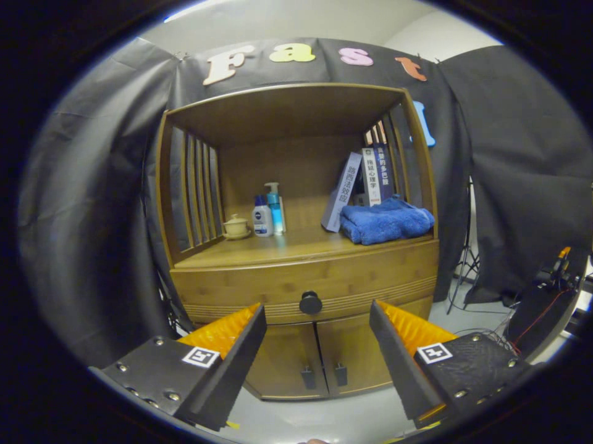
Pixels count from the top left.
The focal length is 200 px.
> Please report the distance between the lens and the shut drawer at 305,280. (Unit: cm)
33.6cm
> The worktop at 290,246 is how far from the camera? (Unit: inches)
16.9in
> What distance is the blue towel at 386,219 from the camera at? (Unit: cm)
34.3cm
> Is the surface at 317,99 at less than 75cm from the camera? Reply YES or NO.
YES
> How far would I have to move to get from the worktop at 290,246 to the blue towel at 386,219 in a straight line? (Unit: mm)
209mm
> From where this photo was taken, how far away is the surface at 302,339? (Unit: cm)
34.9cm
